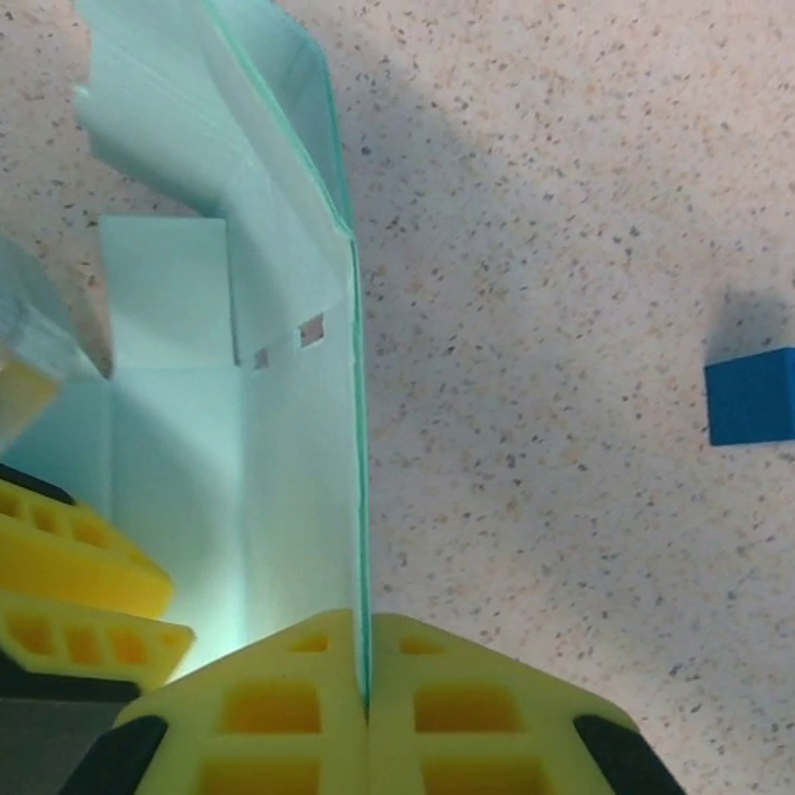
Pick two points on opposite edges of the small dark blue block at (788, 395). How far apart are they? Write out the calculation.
True size ≈ 3.1 cm
Edges: (787, 348), (790, 439)
Size in the image = √((790 - 787)² + (439 - 348)²) = 91 px
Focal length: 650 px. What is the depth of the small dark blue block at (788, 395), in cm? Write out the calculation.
Depth = focal length × true size / size in the image = 650 × 3.1 / 91 = 22.1 cm
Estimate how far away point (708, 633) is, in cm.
23.9
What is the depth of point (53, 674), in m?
0.118
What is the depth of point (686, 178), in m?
0.263
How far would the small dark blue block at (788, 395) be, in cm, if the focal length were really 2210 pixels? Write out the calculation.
Depth = focal length × true size / size in the image = 2210 × 3.1 / 91 = 75.3 cm
